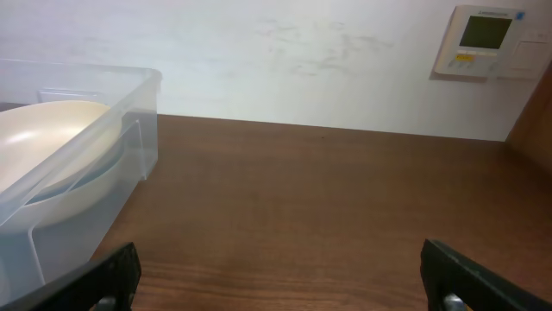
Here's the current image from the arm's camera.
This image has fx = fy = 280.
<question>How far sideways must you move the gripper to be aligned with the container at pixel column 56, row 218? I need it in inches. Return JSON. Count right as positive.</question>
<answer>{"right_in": -6.6}</answer>
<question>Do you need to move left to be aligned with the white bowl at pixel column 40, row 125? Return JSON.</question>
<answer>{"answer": true}</answer>
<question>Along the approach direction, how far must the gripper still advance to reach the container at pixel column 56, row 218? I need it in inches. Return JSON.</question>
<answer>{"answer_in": 3.9}</answer>
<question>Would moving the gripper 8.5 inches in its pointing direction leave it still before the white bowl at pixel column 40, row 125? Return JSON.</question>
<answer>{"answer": true}</answer>
